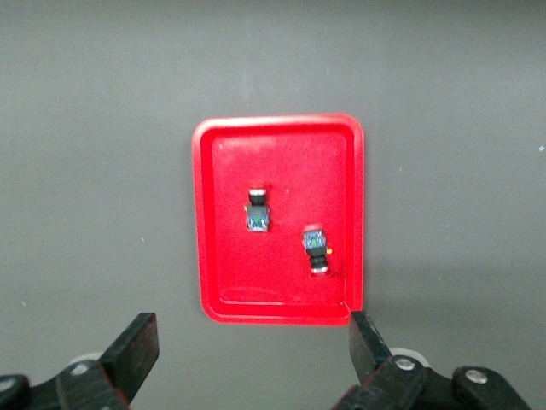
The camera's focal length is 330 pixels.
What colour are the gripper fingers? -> Black
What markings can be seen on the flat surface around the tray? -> A few small pale specks
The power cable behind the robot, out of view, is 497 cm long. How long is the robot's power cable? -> The power cable is 497 cm long.
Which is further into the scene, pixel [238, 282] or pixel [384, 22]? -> pixel [238, 282]
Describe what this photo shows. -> A red tray with rounded corners lies on a plain grey surface, seen from above. Two small toy-like figures lie inside it, pointing in opposite directions. Black gripper fingers reach in from the bottom corners.
